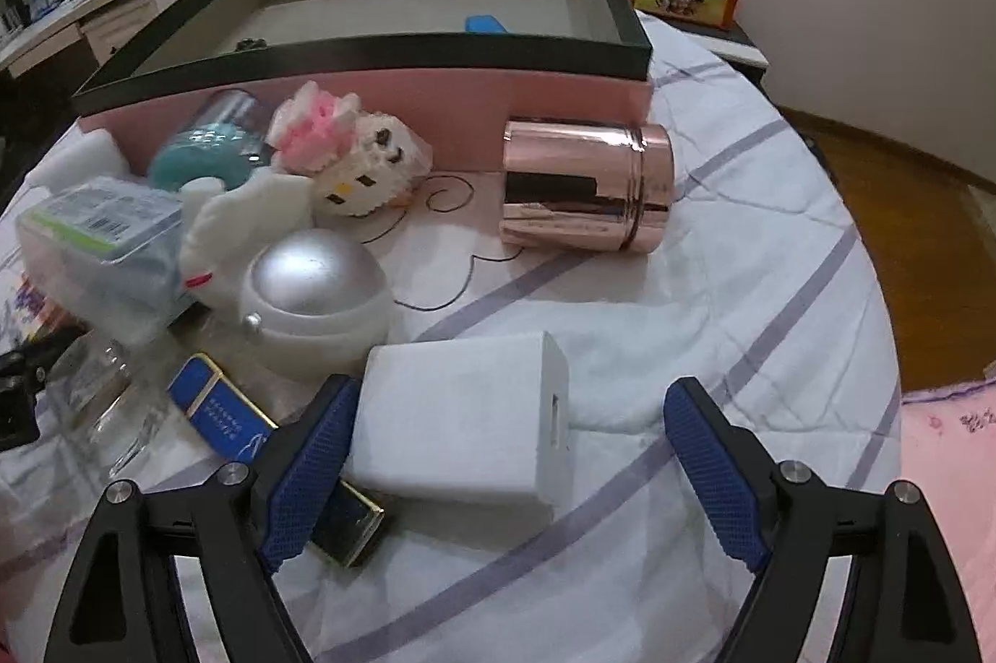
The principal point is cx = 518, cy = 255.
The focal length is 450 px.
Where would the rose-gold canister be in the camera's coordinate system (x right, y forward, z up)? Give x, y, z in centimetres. 2.3, 12.7, 2.3
